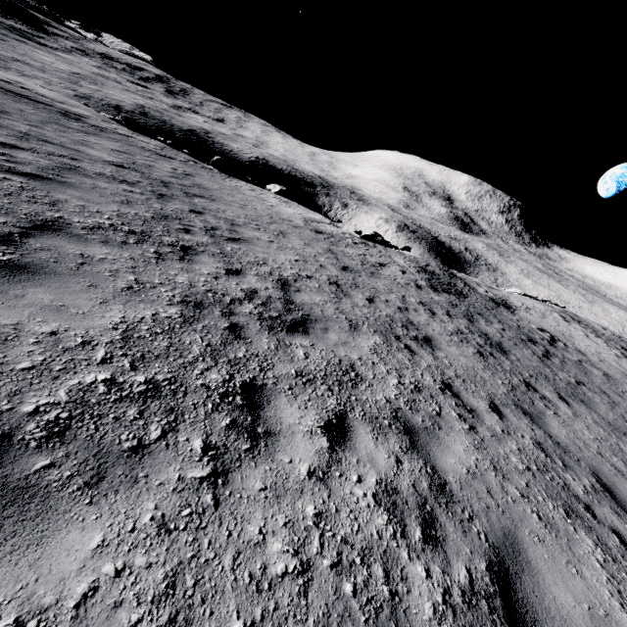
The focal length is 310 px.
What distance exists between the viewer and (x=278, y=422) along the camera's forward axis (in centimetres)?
322

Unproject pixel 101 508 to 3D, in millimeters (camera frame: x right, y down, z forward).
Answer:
(-1289, 1188, 1905)

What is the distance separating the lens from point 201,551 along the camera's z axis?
1.94 meters

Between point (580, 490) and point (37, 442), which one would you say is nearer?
point (37, 442)

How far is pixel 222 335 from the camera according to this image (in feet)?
13.8

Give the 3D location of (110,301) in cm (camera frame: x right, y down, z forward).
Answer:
(-241, -14, 371)

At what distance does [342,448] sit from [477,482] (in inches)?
72.4

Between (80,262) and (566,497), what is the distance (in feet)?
24.2

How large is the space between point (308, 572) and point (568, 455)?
5976mm

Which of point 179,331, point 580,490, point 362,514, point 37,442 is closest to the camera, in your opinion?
point 37,442

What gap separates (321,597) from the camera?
78.7 inches

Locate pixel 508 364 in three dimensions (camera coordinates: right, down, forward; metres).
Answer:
(5.75, 1.51, 9.23)

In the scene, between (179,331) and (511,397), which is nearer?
(179,331)

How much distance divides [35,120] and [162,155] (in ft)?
17.8

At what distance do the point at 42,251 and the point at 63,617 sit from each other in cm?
401

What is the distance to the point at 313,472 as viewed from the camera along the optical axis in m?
2.84

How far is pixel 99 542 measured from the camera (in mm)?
1763

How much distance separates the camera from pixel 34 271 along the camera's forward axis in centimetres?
354

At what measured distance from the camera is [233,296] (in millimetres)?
5434

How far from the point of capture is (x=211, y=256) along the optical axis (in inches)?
262

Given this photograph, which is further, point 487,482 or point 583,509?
point 583,509

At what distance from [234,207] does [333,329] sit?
8234mm

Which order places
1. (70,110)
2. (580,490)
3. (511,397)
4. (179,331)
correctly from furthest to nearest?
1. (70,110)
2. (511,397)
3. (580,490)
4. (179,331)
